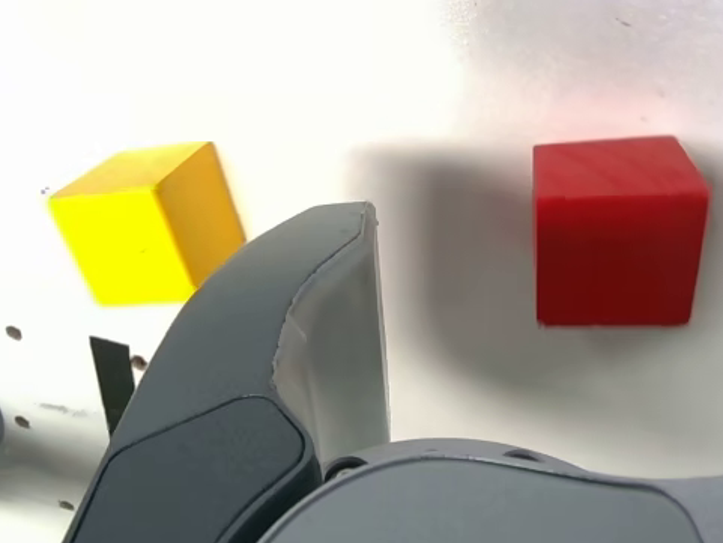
(1) Not the length, the width: how wide is the red cube? Answer in a sentence.
Solution: The span of the red cube from edge to edge is 0.040 metres.
